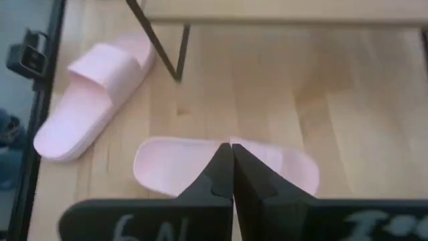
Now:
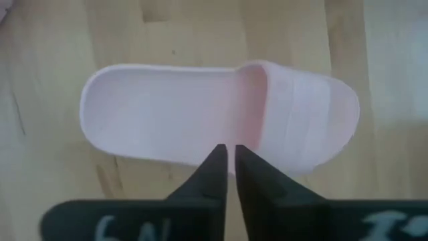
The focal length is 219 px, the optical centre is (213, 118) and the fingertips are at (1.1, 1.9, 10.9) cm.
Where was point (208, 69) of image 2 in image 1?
[210, 142]
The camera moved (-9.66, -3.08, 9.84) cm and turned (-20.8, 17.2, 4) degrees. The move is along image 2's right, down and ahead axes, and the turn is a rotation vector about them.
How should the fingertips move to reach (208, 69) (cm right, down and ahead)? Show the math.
Match in image 1: (210, 142)
Lens distortion: small
Without the rotation = (210, 142) rotated by (20.8, -17.2, -4) degrees = (139, 62)
Shift in x = 139 - 208 = -69 px
Pixels from centre = 139 - 213 = -74 px
Depth = (focal length × move right - pixels from centre × move ahead) / shift = (219 × (-9.66) - (-74) × 9.84) / (-69) = (-2115.54 - (-728.16)) / (-69) = -1387.38 / (-69) = 20.1 cm
Right of the camera = (x - centre x) × depth / focal length = (208 - 213) × 20.1 / 219 = -0.5 cm
Down from the camera = (y - centre y) × depth / focal length = (69 - 118) × 20.1 / 219 = -4.5 cm
Offset = (right, down, depth) - fingertips = (-0.5, -4.5, 20.1) - (1.1, 1.9, 10.9) = (-1.6, -6.4, 9.2) cm
Between the fingers? no
